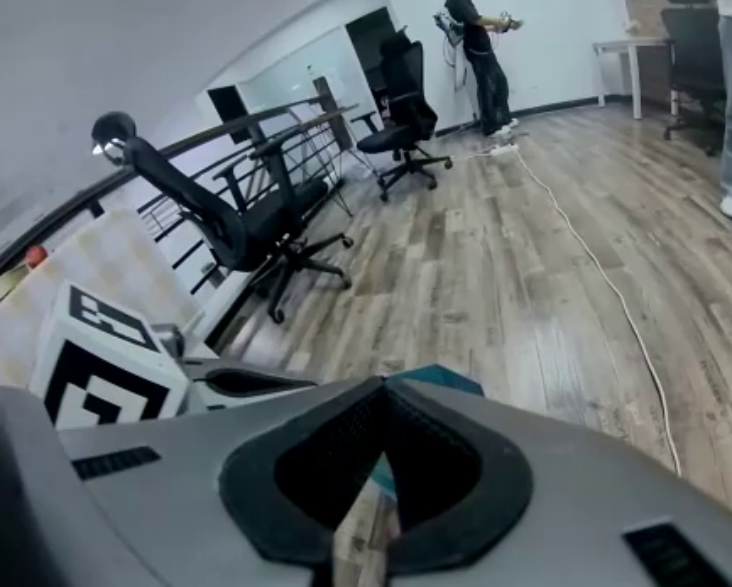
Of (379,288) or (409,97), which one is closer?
(379,288)

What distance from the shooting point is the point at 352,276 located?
130.8 centimetres

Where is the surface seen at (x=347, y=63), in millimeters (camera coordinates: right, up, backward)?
(-428, 4172, -3565)

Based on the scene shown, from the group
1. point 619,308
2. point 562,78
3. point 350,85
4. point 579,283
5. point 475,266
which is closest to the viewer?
point 619,308

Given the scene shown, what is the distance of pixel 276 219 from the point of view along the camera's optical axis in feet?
3.46

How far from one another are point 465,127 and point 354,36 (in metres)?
3.05

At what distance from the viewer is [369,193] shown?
2.12m

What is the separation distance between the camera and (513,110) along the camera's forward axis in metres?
2.26

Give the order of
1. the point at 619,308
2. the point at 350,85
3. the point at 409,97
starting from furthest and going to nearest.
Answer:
the point at 350,85
the point at 409,97
the point at 619,308

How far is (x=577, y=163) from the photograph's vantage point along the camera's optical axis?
46.70 inches

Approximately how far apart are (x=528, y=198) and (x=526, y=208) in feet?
0.36

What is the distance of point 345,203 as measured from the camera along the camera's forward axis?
7.125 feet

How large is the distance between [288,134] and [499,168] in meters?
1.47

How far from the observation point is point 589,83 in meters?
1.68

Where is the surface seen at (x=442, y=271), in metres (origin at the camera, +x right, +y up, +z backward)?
(0.326, 0.090, -1.064)

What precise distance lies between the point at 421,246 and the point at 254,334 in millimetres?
973

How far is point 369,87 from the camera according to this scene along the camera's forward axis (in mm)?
3874

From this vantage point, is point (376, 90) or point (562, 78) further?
point (376, 90)

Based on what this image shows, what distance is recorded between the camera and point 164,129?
3.39 meters

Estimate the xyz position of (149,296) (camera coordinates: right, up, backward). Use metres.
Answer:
(-0.384, -0.019, -0.389)

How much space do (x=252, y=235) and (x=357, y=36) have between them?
16.126ft

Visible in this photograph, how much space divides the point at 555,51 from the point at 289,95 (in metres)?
4.73

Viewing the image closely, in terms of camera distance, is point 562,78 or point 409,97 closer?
point 409,97
